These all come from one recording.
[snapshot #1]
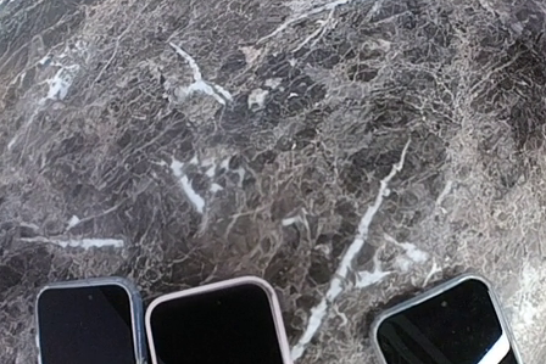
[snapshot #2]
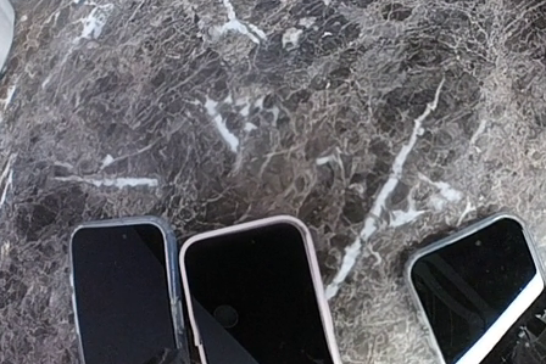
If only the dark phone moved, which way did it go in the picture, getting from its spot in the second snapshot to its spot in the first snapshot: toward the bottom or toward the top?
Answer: Toward the bottom
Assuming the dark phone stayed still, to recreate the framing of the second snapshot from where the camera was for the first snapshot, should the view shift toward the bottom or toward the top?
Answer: Toward the bottom
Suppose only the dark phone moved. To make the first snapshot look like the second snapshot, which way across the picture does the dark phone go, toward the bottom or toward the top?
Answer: Toward the top
